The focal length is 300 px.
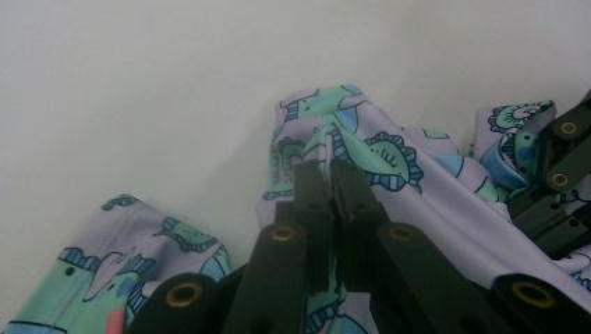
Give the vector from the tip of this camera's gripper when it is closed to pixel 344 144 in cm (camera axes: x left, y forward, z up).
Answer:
(-0.9, 0.7, 1.6)

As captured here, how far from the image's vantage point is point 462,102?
0.209 meters

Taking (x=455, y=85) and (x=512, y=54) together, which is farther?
(x=512, y=54)

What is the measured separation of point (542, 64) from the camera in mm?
242

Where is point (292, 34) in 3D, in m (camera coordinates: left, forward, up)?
(0.002, 0.216, 0.095)

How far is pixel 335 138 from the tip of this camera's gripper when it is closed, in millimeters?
21

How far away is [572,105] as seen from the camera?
225mm

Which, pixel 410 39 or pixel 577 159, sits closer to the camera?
pixel 577 159

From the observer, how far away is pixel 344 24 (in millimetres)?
230

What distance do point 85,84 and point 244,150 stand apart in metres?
0.101

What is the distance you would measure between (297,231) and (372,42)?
19.6 centimetres

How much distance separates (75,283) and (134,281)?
0.022 metres

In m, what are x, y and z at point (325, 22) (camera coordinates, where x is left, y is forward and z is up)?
(-0.024, 0.227, 0.109)

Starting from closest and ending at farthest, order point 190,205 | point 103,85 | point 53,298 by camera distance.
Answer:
1. point 53,298
2. point 190,205
3. point 103,85

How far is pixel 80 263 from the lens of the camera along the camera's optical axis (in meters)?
0.114

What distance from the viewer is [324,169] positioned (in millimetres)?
112

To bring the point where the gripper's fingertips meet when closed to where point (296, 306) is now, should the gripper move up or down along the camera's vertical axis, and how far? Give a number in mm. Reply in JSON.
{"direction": "down", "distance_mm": 17}

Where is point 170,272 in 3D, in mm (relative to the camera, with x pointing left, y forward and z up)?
(50, 121, -43)

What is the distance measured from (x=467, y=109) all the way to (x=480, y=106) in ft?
0.036

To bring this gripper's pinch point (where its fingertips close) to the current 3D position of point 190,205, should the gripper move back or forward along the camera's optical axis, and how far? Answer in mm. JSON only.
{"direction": "forward", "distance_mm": 37}

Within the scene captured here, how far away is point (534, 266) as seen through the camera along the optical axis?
0.311 ft

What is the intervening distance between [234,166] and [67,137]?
0.088 metres

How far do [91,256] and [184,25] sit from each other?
6.26 inches

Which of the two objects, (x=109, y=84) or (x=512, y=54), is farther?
(x=512, y=54)

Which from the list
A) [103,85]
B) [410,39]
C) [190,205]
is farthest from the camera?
[410,39]

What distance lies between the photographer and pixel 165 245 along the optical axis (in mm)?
127

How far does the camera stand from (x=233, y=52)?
200mm
